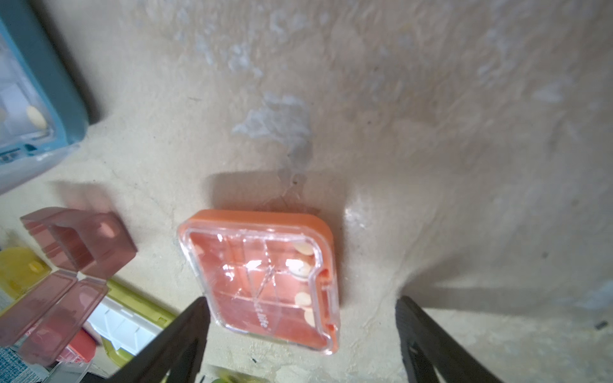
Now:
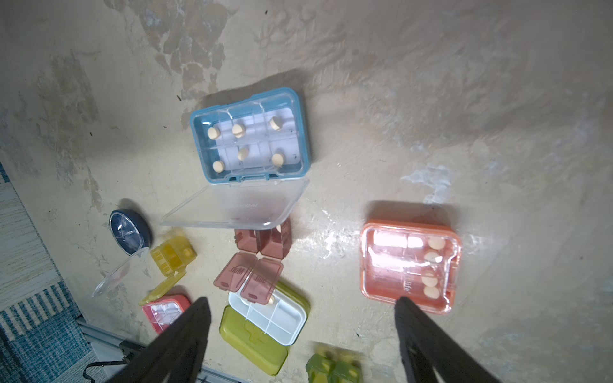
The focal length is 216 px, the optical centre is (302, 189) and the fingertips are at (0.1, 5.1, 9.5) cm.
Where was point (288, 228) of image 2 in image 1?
[120, 230]
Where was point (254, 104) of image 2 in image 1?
out of view
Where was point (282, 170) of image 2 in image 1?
[44, 137]
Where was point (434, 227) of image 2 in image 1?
[289, 219]
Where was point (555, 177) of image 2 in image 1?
[499, 92]
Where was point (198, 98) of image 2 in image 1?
out of view
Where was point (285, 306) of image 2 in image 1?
[150, 334]
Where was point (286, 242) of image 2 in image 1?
[112, 253]
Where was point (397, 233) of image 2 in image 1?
[230, 236]
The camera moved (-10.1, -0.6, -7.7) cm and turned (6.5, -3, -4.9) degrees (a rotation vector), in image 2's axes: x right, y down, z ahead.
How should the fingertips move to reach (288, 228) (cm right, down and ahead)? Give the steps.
Same point in image 1: (120, 230)
Lens distortion: small
Without the rotation = (120, 230) rotated by (-6.5, 3, 4.9) degrees = (131, 239)
Disparity in x = 131 − 288 = -157 px
Pixels from centre = 131 − 302 = -171 px
Depth = (focal length × move right − pixels from centre × move ahead) ÷ disparity = (216 × (-10.1) − (-171) × (-7.7)) ÷ (-157) = (-2181.6 − 1316.7) ÷ (-157) = -3498.3 ÷ (-157) = 22.3 cm
Right of the camera ≈ -1.5 cm
Down from the camera ≈ 3.8 cm
Offset = (right, down, depth) − fingertips = (-1.5, 3.8, 22.3) − (0.1, 5.1, 9.5) = (-1.6, -1.3, 12.8) cm
Between the fingers? no
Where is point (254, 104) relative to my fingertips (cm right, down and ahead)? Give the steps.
Same point in image 1: out of view, so can't triangulate
Estimated depth ≈ 18.2 cm
Right of the camera ≈ -4.1 cm
Down from the camera ≈ -6.7 cm
Offset = (right, down, depth) − fingertips = (-4.1, -6.7, 18.2) − (0.1, 5.1, 9.5) = (-4.2, -11.8, 8.7) cm
Between the fingers? no
